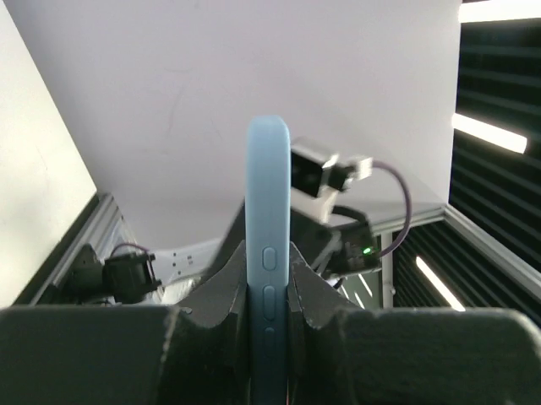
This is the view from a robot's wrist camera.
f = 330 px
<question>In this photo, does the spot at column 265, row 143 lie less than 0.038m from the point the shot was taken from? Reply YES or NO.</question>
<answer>NO</answer>
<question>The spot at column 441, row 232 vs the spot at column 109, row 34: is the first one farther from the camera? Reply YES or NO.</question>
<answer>YES</answer>
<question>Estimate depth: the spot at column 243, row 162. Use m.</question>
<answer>0.845m</answer>
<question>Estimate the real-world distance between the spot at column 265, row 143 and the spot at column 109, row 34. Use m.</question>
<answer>0.747m</answer>
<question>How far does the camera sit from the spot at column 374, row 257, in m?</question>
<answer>0.334m</answer>
